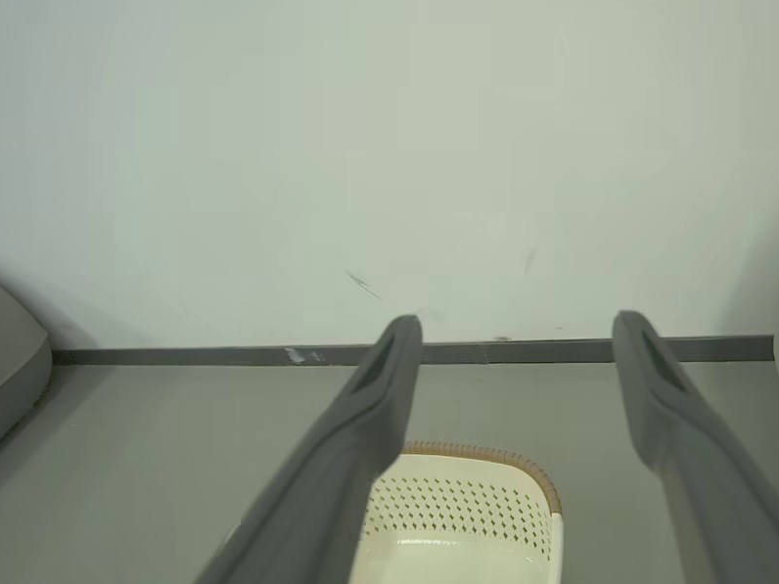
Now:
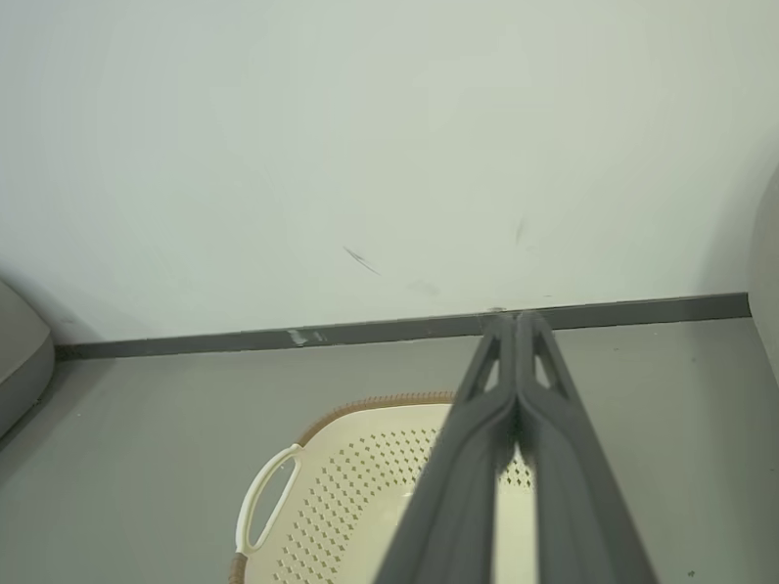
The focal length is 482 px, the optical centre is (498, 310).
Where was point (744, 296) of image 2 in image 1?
[768, 339]
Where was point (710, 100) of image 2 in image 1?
[742, 135]
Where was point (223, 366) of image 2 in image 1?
[219, 381]
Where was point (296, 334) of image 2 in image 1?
[293, 352]
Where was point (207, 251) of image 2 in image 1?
[204, 266]
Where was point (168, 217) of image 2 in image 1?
[164, 230]
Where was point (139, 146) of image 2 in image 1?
[133, 157]
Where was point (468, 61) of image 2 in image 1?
[476, 83]
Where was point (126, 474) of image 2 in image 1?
[113, 494]
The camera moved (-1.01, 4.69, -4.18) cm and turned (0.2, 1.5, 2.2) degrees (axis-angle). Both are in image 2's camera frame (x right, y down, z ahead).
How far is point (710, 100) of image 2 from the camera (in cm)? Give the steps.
Same point in image 1: (742, 135)
Lens distortion: small
Corrected for the turn = (742, 135) rotated by (-0.2, -1.5, -2.2) degrees = (719, 130)
Shift in y = 130 - 100 = 30 px
Pixels from centre = 130 - 310 = -180 px
Depth = (focal length · move down - pixels from centre · move ahead) / shift = (482 · 4.69 - (-180) · (-4.18)) / 30 = (2260.58 - 752.4) / 30 = 1508.18 / 30 = 50.3 cm
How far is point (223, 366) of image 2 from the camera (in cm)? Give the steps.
Same point in image 1: (219, 381)
Lens distortion: small
Corrected for the turn = (219, 381) rotated by (-0.2, -1.5, -2.2) degrees = (205, 395)
Shift in y = 395 - 366 = 29 px
Pixels from centre = 395 - 310 = 85 px
Depth = (focal length · move down - pixels from centre · move ahead) / shift = (482 · 4.69 - 85 · (-4.18)) / 29 = (2260.58 - (-355.3)) / 29 = 2615.88 / 29 = 90.2 cm
